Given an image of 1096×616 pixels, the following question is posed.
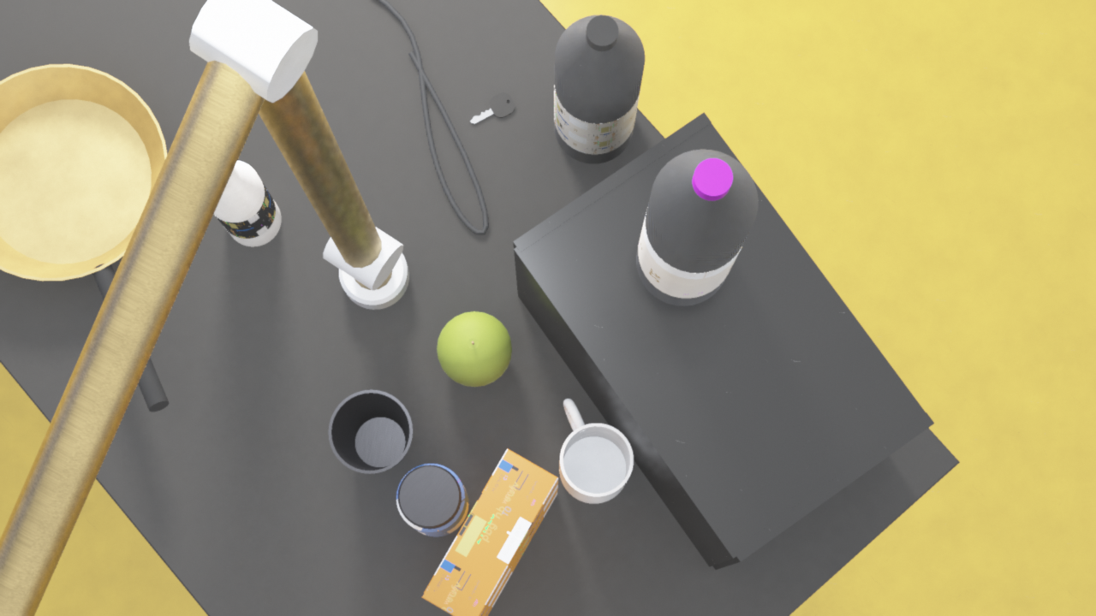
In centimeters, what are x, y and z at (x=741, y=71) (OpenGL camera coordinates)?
(28.5, 34.8, -255.4)

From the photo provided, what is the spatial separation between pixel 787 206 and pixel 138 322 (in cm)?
151.5

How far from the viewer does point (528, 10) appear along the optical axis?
1.94m

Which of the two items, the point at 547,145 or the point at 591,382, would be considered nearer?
the point at 591,382

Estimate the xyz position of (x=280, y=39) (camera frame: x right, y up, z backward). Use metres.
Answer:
(-0.167, 0.168, -1.086)

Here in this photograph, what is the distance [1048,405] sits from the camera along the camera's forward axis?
2465 millimetres

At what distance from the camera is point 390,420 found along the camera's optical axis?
185.4 centimetres

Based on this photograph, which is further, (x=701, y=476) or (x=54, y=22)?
(x=54, y=22)

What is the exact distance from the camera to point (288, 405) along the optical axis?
1861mm

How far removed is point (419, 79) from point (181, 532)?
55.6 centimetres

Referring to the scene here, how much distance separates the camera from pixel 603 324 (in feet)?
5.36

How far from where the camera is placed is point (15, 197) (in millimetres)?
1898

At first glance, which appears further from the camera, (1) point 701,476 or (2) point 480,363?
(2) point 480,363

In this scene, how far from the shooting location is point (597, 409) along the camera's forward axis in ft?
6.10

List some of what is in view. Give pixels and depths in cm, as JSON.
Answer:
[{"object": "pan", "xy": [74, 178], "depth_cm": 190.2}, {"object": "bottle", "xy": [248, 208], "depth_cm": 175.4}]

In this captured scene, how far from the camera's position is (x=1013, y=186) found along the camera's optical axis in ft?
8.28

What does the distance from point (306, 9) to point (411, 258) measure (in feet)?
1.01

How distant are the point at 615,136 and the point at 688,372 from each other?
0.31 metres
